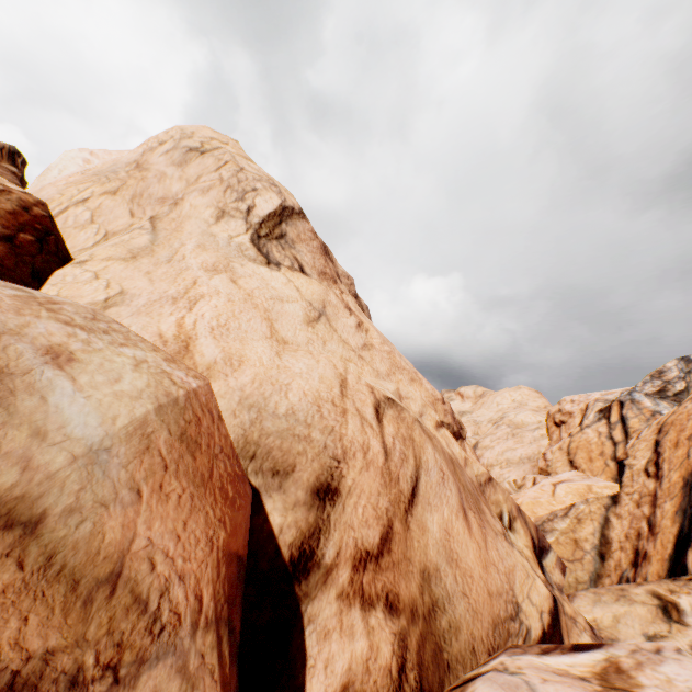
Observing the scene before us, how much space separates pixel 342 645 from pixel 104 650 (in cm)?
255

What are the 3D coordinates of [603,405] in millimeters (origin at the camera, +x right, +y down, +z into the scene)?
(20413, 4713, 27804)

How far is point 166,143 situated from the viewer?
10627 millimetres

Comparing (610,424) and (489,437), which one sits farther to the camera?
(489,437)

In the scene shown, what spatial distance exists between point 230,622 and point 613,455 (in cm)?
2930

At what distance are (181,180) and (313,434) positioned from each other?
27.3 feet

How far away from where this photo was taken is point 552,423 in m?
34.4

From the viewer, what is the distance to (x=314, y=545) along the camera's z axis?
4010mm

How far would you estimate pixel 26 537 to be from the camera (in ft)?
6.85

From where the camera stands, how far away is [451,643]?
4.70 m

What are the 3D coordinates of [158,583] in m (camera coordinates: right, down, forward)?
(-1.29, 1.64, 2.40)

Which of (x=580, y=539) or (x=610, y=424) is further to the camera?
(x=610, y=424)

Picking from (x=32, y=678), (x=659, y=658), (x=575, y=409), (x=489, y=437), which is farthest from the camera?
(x=489, y=437)

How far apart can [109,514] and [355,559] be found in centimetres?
288

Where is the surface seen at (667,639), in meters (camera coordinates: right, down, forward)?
(7.98, 7.31, 8.69)

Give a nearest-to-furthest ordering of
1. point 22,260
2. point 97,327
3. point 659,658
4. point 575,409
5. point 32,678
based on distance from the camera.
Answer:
point 32,678 → point 97,327 → point 659,658 → point 22,260 → point 575,409

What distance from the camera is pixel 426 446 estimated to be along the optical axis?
20.1 ft

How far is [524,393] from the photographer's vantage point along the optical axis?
154ft

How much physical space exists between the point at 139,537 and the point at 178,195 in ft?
30.2

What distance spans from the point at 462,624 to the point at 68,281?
328 inches

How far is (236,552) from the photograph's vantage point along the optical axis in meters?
2.91

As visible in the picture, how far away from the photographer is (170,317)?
549 centimetres

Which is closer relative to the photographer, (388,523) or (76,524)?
(76,524)
